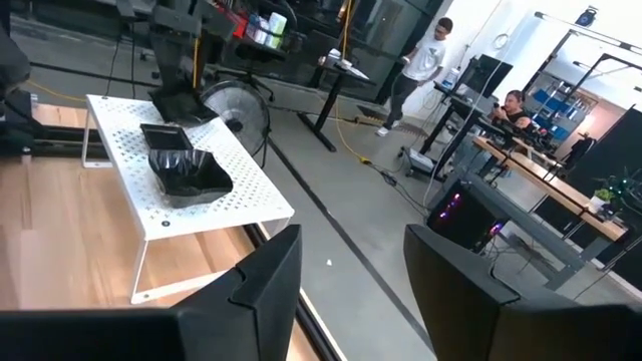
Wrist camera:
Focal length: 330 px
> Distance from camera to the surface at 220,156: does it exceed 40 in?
No
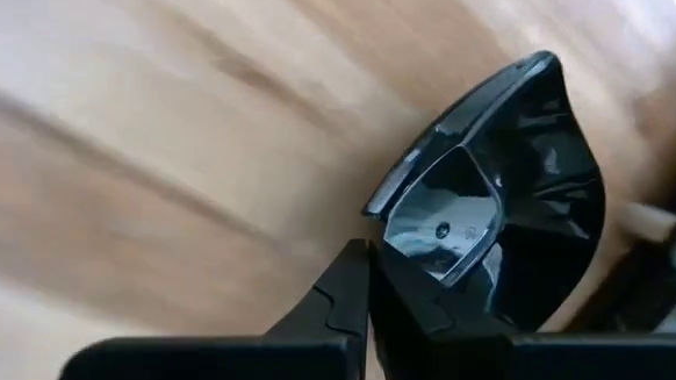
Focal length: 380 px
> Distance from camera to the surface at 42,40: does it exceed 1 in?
Yes
